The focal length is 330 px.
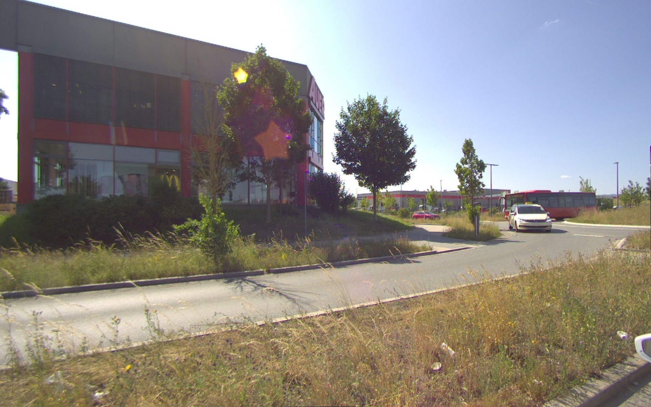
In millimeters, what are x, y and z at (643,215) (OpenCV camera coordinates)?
(21853, 625, 23145)

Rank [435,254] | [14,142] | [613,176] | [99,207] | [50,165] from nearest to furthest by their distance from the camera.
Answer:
1. [435,254]
2. [99,207]
3. [14,142]
4. [50,165]
5. [613,176]

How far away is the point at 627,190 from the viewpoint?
200 ft

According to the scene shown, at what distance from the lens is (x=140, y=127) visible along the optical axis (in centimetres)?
2075

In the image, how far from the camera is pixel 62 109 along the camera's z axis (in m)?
18.7

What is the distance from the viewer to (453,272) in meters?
7.82

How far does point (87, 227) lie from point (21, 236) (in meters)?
2.05

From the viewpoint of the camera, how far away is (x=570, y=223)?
23.0 metres

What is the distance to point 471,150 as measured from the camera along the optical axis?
24.3 meters

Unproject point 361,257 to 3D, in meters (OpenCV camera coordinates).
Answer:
(1.04, 1.55, 10.44)

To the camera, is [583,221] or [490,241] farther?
[583,221]

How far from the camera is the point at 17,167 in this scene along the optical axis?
703 inches

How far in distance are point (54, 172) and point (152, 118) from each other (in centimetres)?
921

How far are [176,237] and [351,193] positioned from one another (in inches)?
546

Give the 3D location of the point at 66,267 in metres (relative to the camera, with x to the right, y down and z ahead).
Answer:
(-5.67, 1.27, 7.25)

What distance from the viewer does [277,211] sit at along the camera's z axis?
21.4 metres

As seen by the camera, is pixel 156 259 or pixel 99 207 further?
pixel 99 207

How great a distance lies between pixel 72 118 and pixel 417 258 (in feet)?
67.2

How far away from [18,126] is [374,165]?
20.4m

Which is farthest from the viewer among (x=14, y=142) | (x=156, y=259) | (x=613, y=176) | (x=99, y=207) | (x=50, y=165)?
(x=613, y=176)

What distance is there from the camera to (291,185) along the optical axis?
2925 cm

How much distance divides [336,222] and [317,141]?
13843mm

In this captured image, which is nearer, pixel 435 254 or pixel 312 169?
pixel 435 254
